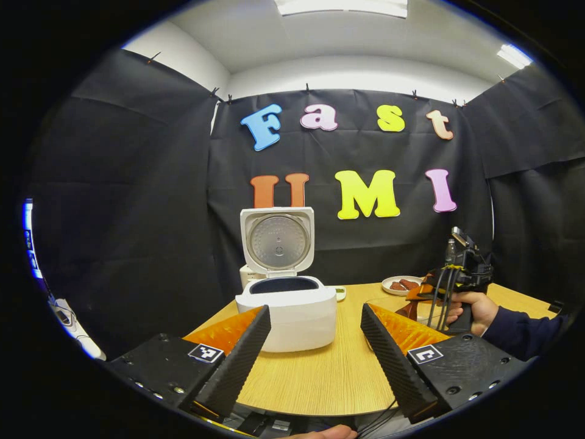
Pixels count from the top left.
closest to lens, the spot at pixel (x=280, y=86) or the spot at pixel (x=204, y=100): the spot at pixel (x=204, y=100)
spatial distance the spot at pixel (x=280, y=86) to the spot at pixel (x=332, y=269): 146.1cm
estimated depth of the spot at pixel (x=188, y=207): 92.3cm
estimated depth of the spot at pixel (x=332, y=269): 99.7cm
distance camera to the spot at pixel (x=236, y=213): 107.1cm
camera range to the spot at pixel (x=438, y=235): 89.2cm
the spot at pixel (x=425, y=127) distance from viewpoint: 94.0cm
